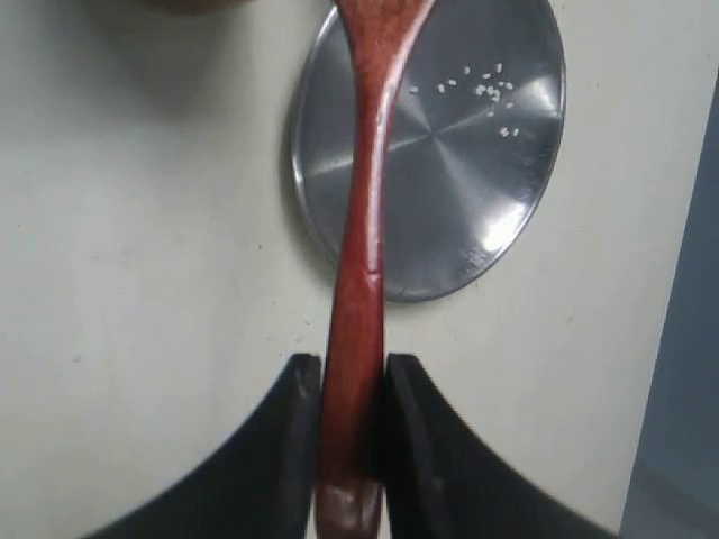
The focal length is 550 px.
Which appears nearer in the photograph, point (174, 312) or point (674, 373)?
point (174, 312)

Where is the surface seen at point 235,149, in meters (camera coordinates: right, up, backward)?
(-0.057, 0.045, -0.258)

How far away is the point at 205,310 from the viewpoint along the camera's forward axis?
27.5 centimetres

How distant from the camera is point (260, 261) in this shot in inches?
11.20

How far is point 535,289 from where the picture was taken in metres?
0.442

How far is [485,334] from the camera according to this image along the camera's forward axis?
16.60 inches

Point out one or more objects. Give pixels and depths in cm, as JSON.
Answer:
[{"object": "spoon", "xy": [363, 224], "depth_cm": 11.9}, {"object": "flat steel plate", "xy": [473, 190], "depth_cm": 35.4}]

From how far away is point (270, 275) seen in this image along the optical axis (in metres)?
0.291

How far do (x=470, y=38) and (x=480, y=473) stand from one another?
28.8 cm

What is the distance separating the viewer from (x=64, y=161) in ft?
0.716

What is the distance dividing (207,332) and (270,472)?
8.53 inches

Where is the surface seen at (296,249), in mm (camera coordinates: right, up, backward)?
(-33, -2, -295)

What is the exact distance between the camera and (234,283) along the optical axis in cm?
28.0

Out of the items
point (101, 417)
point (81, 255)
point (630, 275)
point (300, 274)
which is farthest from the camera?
point (630, 275)

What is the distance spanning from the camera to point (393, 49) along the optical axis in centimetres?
12.7

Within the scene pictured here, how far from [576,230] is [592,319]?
107 mm

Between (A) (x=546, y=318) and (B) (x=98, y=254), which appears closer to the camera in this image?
(B) (x=98, y=254)

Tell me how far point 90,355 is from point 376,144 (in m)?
0.188
